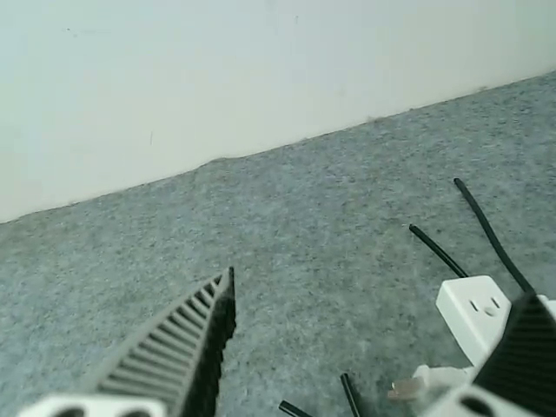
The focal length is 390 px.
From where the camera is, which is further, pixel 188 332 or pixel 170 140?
pixel 170 140

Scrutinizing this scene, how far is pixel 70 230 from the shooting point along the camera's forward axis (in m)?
0.429

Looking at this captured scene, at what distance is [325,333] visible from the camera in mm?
242

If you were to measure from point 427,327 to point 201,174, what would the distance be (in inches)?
11.60

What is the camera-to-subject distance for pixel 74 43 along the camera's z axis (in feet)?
1.240

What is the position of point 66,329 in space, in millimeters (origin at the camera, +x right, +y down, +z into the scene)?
(-166, 96, 313)

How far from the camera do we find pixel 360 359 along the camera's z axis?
0.732ft

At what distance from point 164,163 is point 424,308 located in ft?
1.103

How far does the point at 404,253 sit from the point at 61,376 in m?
0.257

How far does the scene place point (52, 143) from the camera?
0.438 metres

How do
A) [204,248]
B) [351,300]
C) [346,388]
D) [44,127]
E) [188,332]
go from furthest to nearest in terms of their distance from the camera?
1. [44,127]
2. [204,248]
3. [351,300]
4. [346,388]
5. [188,332]

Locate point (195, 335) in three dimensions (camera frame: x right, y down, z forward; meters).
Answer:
(-0.018, 0.029, 0.090)

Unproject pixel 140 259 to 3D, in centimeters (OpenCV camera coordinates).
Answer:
(-12.2, 4.5, 35.4)

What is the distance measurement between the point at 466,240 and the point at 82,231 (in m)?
0.368

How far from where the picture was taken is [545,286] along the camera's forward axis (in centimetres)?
23.0

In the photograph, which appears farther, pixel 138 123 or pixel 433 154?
pixel 138 123

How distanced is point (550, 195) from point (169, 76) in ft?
1.153

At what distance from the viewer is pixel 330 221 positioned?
0.320 m

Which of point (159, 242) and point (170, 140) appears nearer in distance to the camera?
point (159, 242)

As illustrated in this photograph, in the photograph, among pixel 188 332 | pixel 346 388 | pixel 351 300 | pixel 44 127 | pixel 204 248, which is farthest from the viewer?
pixel 44 127

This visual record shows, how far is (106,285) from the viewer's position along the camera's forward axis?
34.0 cm

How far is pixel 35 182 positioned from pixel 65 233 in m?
0.087

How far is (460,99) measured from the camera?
1.356ft
